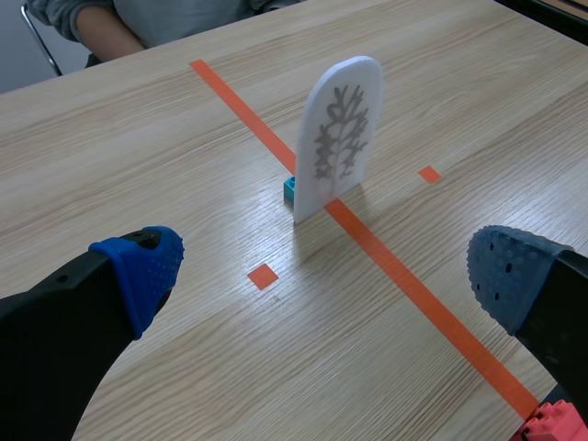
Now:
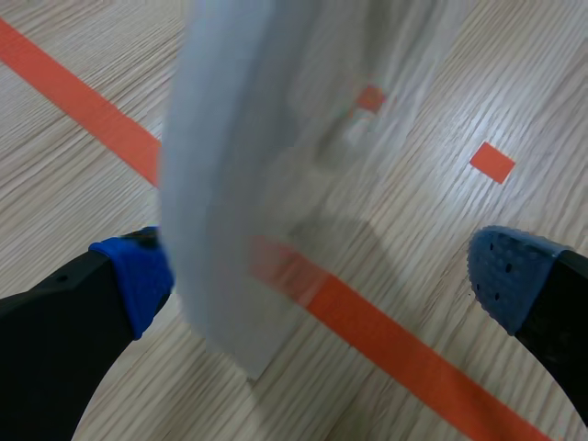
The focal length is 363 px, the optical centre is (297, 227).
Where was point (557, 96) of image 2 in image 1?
[476, 153]
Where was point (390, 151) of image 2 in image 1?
[380, 159]
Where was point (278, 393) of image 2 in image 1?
[303, 232]
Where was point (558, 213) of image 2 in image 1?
[455, 200]
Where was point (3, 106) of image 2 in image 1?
[212, 108]
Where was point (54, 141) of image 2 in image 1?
[230, 125]
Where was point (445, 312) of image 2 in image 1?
[384, 223]
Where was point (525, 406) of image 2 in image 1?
[409, 263]
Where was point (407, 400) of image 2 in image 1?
[357, 248]
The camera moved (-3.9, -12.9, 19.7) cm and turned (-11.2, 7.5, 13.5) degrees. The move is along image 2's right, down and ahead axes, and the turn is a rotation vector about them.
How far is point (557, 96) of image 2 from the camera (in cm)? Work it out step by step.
Same point in image 1: (476, 153)
Lens distortion: small
With the camera's turn undone = (476, 153) rotated by (11.2, -7.5, -13.5) degrees = (400, 45)
Parallax in x = 400 - 557 = -157 px
Pixels from centre = 400 - 297 = 103 px
Depth = (focal length × move right - pixels from centre × move ahead) / parallax = (363 × (-3.9) - 103 × 19.7) / (-157) = (-1415.7 - 2029.1) / (-157) = -3444.8 / (-157) = 21.9 cm
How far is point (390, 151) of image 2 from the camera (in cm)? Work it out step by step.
Same point in image 1: (380, 159)
Lens distortion: small
With the camera's turn undone = (380, 159) rotated by (11.2, -7.5, -13.5) degrees = (308, 71)
Parallax in x = 308 - 390 = -82 px
Pixels from centre = 308 - 297 = 11 px
Depth = (focal length × move right - pixels from centre × move ahead) / parallax = (363 × (-3.9) - 11 × 19.7) / (-82) = (-1415.7 - 216.7) / (-82) = -1632.4 / (-82) = 19.9 cm
